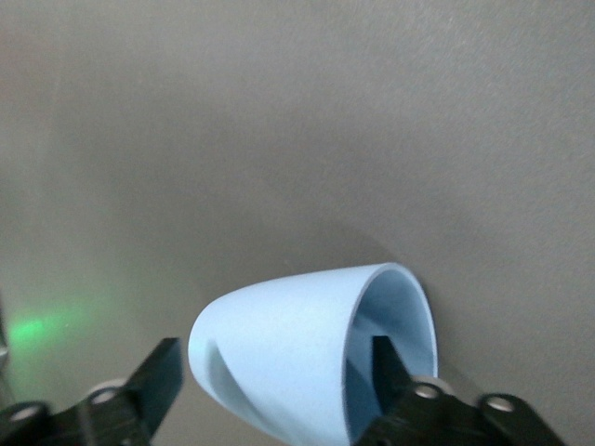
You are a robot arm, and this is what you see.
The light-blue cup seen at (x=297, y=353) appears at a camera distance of 0.125 meters.
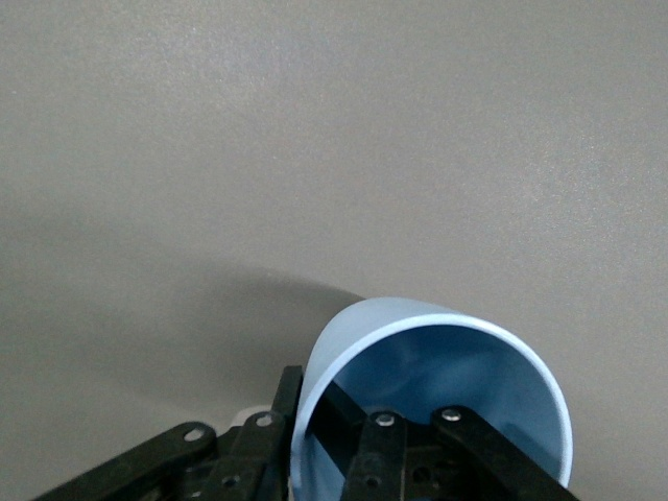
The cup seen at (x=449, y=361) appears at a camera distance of 0.187 meters.
